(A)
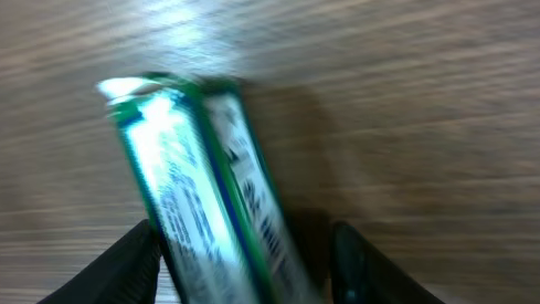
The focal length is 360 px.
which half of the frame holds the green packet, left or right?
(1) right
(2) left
2
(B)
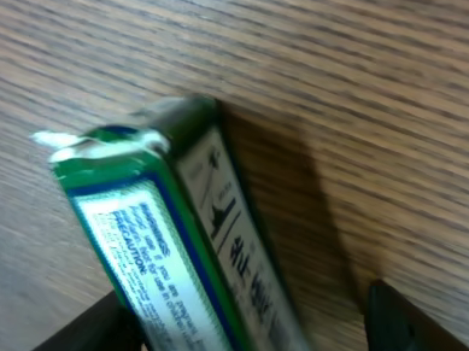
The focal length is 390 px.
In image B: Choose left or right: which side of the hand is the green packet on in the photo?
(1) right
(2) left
2
